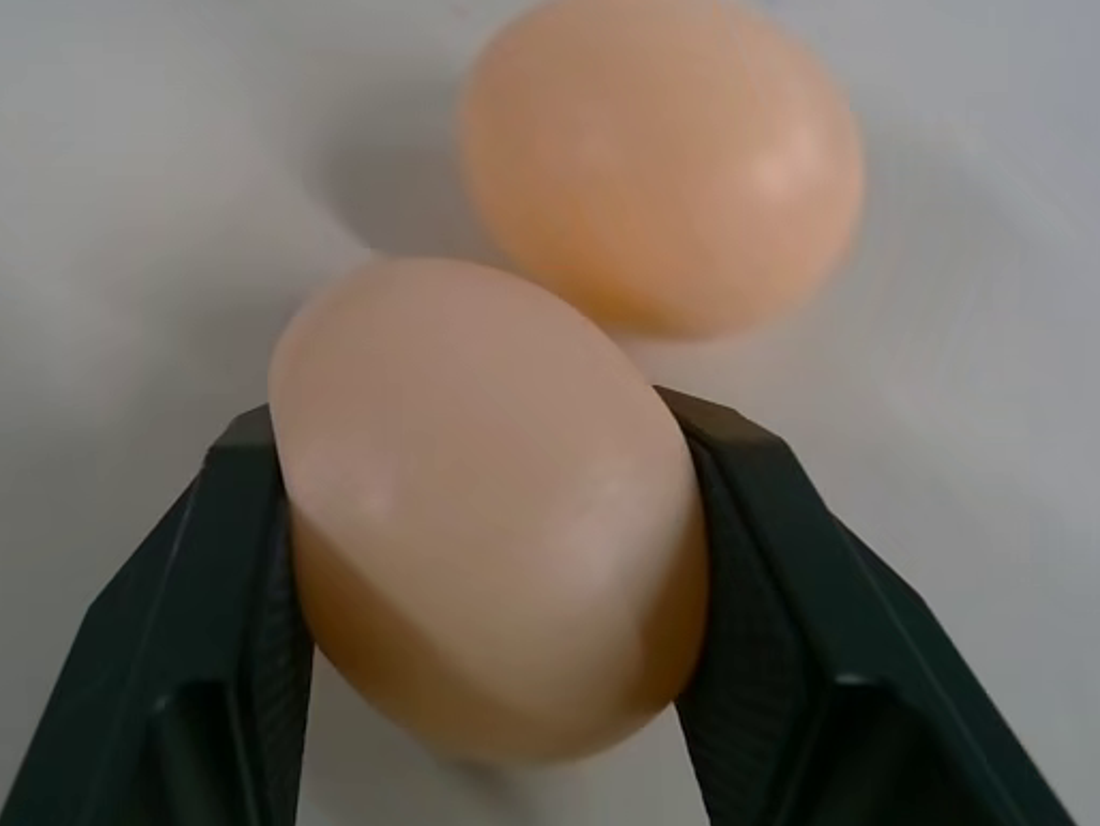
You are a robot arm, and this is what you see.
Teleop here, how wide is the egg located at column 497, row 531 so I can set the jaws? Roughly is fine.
~4 cm.
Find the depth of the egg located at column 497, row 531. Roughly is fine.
~7 cm.
